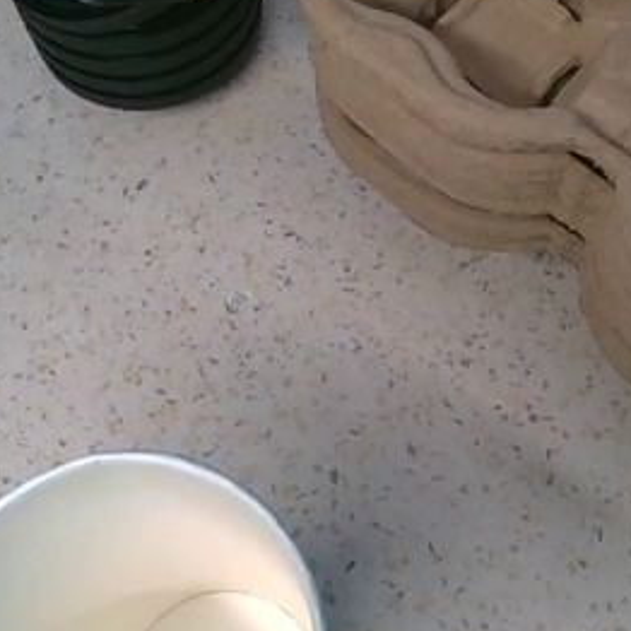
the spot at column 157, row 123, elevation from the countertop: 0 centimetres
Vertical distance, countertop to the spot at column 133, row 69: 4 centimetres
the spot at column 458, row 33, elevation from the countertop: 7 centimetres
